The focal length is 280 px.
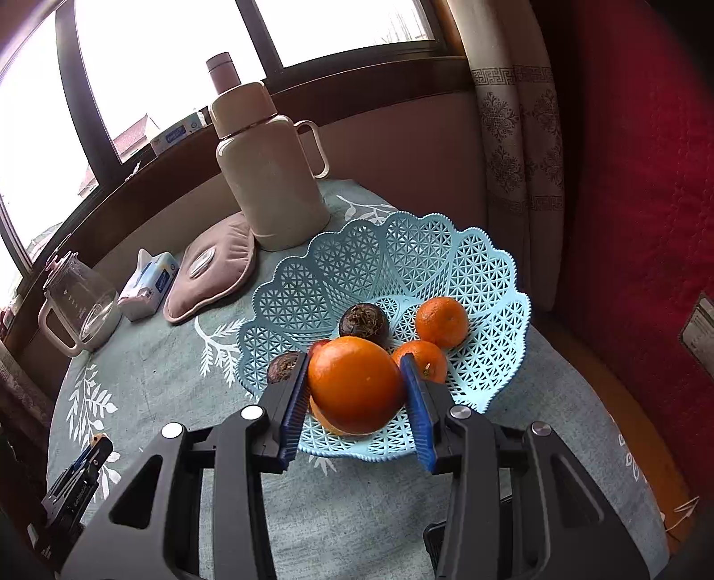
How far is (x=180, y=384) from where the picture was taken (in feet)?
0.84

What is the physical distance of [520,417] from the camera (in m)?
0.14

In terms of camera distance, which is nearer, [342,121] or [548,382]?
[548,382]

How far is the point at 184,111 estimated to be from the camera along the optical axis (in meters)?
0.50

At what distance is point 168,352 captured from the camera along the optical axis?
300 mm

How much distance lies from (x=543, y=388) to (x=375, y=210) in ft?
1.06

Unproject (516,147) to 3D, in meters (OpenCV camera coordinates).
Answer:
(0.444, -0.400, 0.578)

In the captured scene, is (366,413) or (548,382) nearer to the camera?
(366,413)

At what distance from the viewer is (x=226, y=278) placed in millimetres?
329

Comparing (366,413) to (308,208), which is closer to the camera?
(366,413)

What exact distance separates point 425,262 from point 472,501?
0.22m

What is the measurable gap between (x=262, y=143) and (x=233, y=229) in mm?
153

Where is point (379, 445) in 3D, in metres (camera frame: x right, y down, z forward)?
(0.014, 0.084, 0.133)

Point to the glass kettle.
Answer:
[80, 299]

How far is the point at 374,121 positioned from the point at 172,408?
69.2cm

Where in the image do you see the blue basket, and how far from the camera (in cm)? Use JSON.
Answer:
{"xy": [482, 268], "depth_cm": 20.4}

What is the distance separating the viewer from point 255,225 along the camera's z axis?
0.38 m

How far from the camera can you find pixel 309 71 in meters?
0.53

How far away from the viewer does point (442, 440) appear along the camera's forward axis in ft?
0.23
